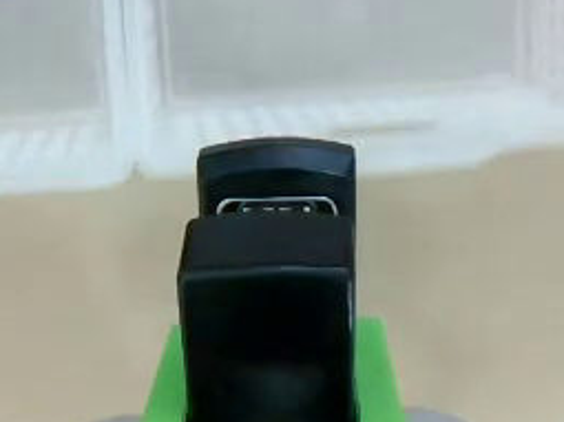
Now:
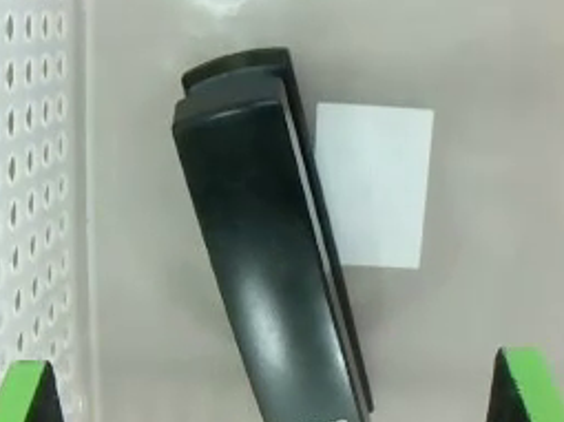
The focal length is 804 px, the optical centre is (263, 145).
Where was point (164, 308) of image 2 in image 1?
out of view
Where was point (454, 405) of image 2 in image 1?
out of view
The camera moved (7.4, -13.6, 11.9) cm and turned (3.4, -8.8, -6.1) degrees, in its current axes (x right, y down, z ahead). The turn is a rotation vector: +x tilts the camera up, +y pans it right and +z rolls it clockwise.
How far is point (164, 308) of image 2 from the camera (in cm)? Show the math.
Same point in image 1: out of view, so can't triangulate
Depth ≈ 25.3 cm
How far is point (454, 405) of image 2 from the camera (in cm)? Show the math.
Same point in image 1: out of view, so can't triangulate
Depth ≈ 25.3 cm
